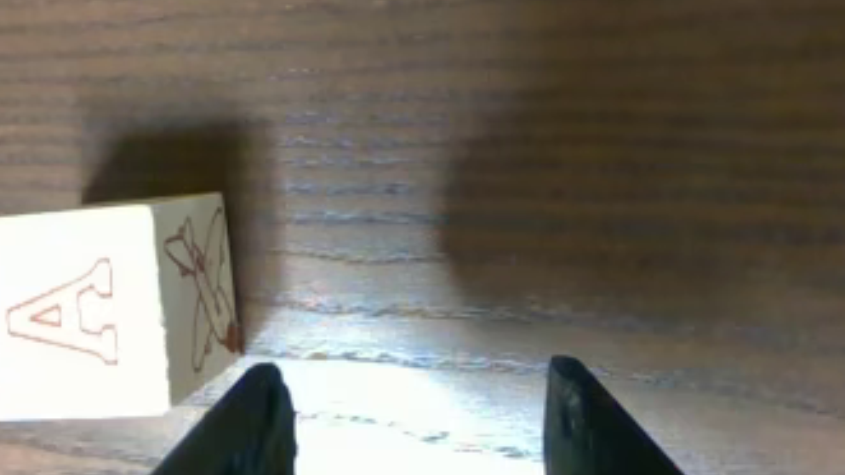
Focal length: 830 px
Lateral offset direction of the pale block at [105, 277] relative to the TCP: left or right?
left

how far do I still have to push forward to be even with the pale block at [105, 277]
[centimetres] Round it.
3 centimetres

